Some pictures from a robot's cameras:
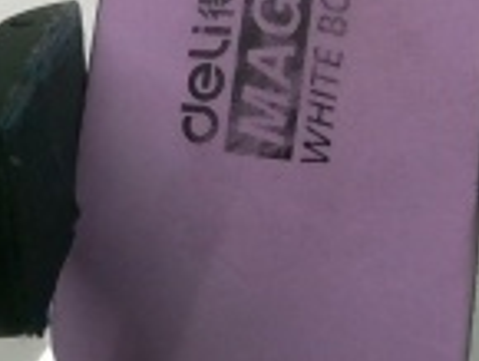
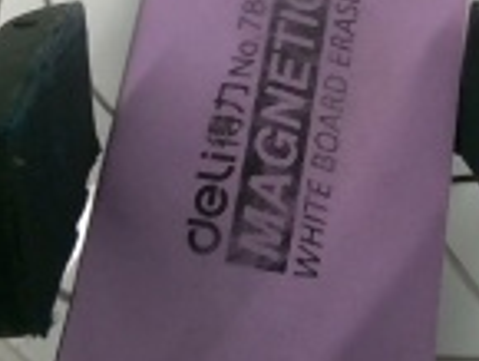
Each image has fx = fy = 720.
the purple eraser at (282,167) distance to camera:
0.096 metres
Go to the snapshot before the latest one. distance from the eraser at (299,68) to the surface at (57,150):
0.032 metres
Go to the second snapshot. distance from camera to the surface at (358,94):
0.097 metres
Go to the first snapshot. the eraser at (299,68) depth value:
0.092 metres
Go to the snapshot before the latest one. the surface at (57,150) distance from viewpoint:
0.088 metres
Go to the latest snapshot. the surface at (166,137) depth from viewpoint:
0.098 metres
